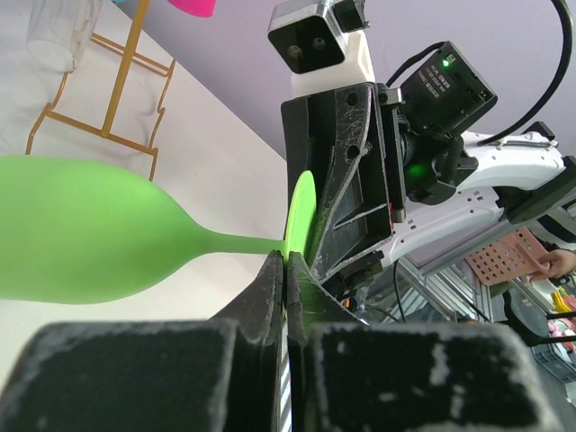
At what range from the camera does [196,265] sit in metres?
0.520

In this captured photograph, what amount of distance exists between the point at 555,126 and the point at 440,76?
1.837 ft

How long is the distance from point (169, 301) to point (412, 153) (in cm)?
35.3

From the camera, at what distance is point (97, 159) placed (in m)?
0.519

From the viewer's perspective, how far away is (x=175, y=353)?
0.033 metres

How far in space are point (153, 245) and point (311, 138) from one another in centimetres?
11.5

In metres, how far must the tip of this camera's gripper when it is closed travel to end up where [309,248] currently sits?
0.034

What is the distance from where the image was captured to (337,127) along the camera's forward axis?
8.32 inches

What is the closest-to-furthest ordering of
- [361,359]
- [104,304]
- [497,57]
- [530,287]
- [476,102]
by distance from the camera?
1. [361,359]
2. [476,102]
3. [104,304]
4. [497,57]
5. [530,287]

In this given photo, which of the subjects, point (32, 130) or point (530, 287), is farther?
point (530, 287)

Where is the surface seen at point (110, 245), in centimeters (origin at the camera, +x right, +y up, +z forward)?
(-8.3, -1.3, 15.9)

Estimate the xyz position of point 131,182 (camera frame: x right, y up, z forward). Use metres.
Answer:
(-0.078, 0.017, 0.171)

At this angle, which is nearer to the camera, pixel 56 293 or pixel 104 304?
pixel 56 293

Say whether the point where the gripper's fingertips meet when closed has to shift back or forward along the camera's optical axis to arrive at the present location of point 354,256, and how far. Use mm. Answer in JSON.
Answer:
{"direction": "forward", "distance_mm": 64}

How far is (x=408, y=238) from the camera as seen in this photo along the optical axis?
53.2cm

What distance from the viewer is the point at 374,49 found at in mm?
692

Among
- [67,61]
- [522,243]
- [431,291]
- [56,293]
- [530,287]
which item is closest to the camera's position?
[56,293]

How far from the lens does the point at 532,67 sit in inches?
24.57

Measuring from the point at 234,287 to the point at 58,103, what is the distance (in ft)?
1.282

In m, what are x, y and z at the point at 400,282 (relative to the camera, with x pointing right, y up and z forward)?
(0.276, -0.165, 0.882)

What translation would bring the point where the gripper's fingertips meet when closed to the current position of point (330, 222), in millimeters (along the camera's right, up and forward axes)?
(24, 15, 42)

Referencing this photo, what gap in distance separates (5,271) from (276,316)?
0.136 metres

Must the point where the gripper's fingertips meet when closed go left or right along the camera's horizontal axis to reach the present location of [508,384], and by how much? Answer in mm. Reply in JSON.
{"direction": "right", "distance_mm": 21}

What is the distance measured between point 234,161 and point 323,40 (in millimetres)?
512

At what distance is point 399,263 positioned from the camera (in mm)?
863

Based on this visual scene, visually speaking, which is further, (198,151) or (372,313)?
(372,313)

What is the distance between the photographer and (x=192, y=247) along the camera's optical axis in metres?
0.175
